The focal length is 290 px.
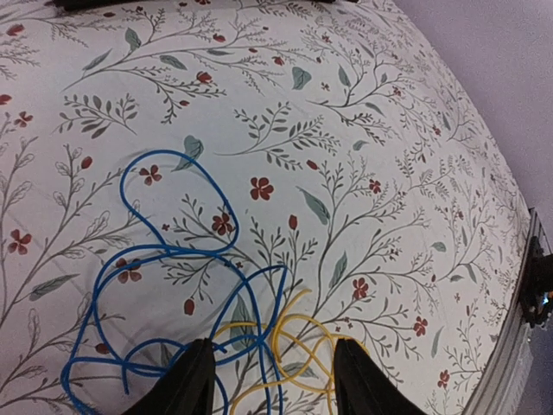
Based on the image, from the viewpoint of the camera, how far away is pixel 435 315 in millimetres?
217

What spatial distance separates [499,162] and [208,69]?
0.53 meters

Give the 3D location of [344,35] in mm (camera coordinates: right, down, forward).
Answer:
(87, -207, 317)

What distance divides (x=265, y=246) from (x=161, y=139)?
9.0 centimetres

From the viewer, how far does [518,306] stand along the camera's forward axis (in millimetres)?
306

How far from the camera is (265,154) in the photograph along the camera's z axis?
0.20 m

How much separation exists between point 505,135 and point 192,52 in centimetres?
62.4

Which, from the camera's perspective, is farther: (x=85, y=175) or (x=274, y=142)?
(x=274, y=142)

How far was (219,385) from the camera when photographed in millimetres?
131

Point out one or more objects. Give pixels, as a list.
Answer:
- yellow cable (302, 332)

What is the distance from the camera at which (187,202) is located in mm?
160

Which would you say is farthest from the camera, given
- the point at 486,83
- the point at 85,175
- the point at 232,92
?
the point at 486,83

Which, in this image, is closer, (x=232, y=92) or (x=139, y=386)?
(x=139, y=386)

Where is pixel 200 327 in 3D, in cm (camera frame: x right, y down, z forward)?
(-3.7, 6.3, 13.9)

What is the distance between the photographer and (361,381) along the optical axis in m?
0.07

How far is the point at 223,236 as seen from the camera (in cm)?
16.3

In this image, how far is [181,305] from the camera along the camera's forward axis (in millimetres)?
139
